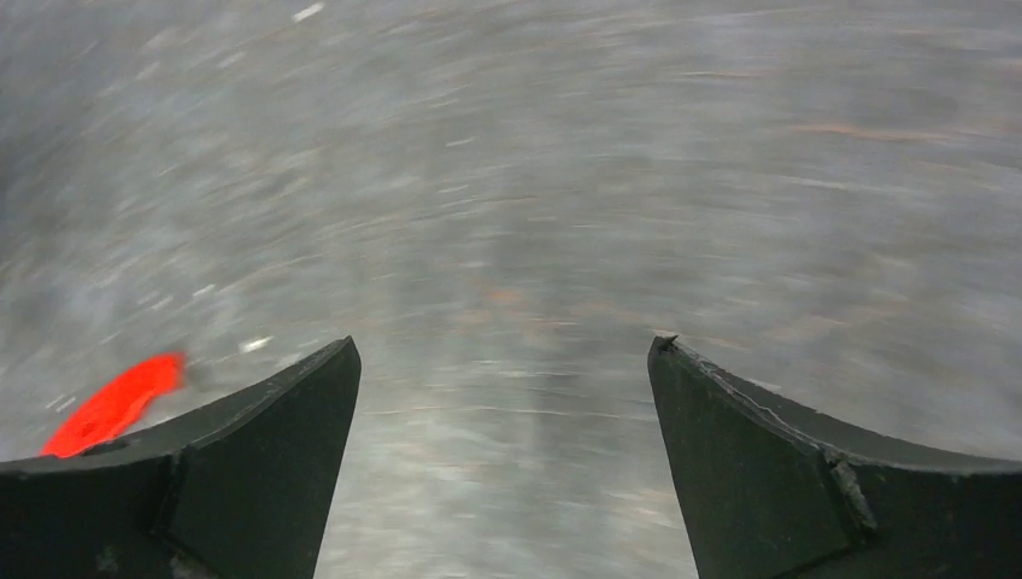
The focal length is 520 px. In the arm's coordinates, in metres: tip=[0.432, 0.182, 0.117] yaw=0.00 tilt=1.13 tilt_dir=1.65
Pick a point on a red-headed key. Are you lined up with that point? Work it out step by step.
Red-headed key: pixel (107, 413)
Going straight down, the gripper lands at: (537, 377)
Error right in the image ~ -0.232 m
Error up in the image ~ -0.018 m
Image right, in the arm's axes = (cos(yaw), sin(yaw)) = (cos(0.00), sin(0.00)) = (1.000, 0.000)
Image up, in the arm's axes = (-sin(yaw), cos(yaw)) = (0.000, 1.000)
Move = error right * image right + error up * image up = -0.232 * (1.000, 0.000) + (-0.018) * (0.000, 1.000) = (-0.232, -0.018) m
Target = tip + move = (0.432, 0.182) + (-0.232, -0.018) = (0.200, 0.164) m
Length of the move = sqrt((-0.232)**2 + (-0.018)**2) = 0.233 m
Lined up (within 0.02 m)? 0.233 >= 0.02, so no
